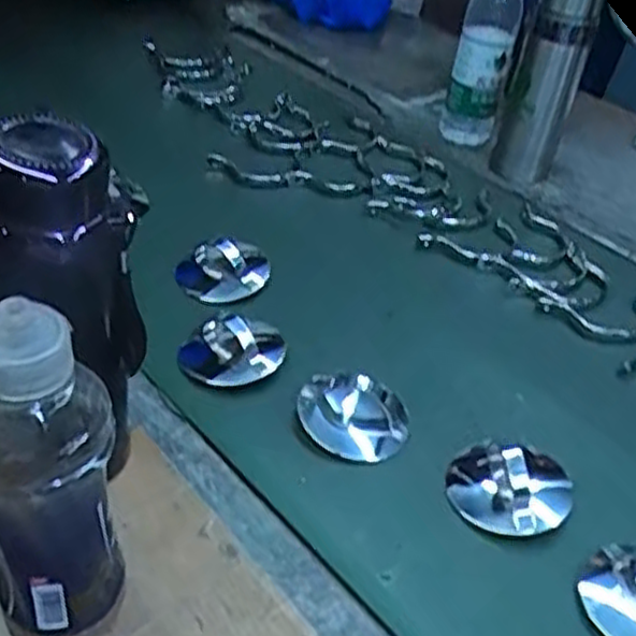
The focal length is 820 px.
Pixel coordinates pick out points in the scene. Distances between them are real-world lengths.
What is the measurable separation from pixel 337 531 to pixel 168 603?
0.128 meters

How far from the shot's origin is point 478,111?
1.017 metres

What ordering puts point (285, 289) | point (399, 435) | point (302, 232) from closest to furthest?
point (399, 435) → point (285, 289) → point (302, 232)

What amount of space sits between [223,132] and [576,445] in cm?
56.6

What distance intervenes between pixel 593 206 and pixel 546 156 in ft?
0.267

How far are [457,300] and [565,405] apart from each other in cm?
14.7

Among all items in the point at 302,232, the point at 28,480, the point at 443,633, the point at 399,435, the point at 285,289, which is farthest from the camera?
the point at 302,232

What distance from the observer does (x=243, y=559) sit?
50.7 centimetres

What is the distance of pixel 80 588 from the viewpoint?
0.422m

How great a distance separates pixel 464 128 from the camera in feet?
3.397

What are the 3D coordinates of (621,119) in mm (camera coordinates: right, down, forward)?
(414, -271, 1138)

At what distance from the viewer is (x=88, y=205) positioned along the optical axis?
1.386 feet

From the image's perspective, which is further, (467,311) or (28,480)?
(467,311)

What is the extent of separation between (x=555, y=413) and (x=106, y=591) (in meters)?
0.374

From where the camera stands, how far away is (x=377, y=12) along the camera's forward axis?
1.355 meters

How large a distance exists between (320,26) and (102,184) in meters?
1.003

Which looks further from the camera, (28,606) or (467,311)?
(467,311)

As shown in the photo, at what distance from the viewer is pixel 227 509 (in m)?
0.535

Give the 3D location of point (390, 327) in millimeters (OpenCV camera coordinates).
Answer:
(63, 8, 719)

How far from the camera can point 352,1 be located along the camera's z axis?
1.347m

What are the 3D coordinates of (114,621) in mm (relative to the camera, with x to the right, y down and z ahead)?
(-118, 176, 467)

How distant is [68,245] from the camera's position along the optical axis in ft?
1.430

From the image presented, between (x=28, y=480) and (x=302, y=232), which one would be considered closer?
(x=28, y=480)
